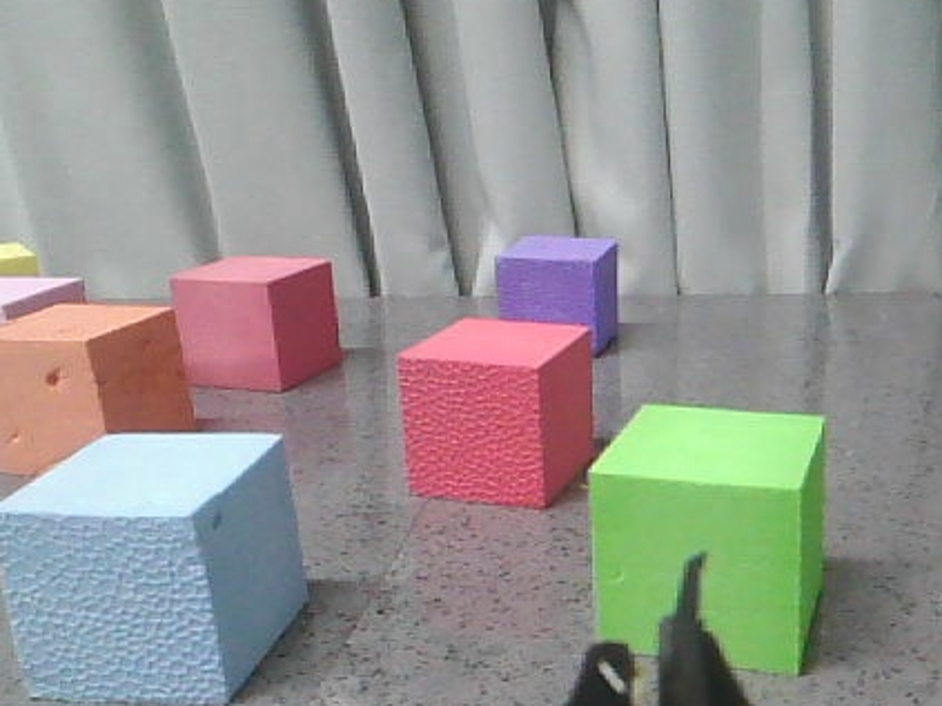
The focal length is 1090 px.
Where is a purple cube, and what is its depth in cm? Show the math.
Position in the image: (555, 279)
Edge pixels: (499, 292), (614, 296)
Size in the image = sqrt((614 - 499)^2 + (296 - 292)^2) = 115 px
True size ≈ 6.7 cm
Distance from the camera = focal length * true size / size in the image = 1090 * 6.7 / 115 = 63.5 cm
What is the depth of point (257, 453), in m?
0.337
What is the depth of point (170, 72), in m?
0.767
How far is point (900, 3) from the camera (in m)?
0.694
